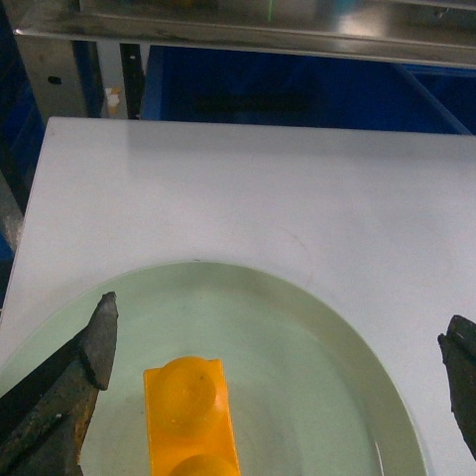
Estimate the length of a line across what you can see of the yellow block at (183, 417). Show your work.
Actual size ≈ 2.8 cm
Edge pixels: (145, 421), (231, 414)
Size in pixels = √((231 − 145)² + (421 − 414)²) = 86 px
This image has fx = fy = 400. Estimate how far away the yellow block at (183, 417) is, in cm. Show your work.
Depth = focal length × actual size ÷ size in pixels = 400 × 2.8 ÷ 86 = 13.0 cm
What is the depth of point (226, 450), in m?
0.132
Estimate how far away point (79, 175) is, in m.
0.253
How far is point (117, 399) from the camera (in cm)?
17.8
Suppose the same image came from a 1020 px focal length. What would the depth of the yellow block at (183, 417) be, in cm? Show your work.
Depth = focal length × actual size ÷ size in pixels = 1020 × 2.8 ÷ 86 = 33.2 cm
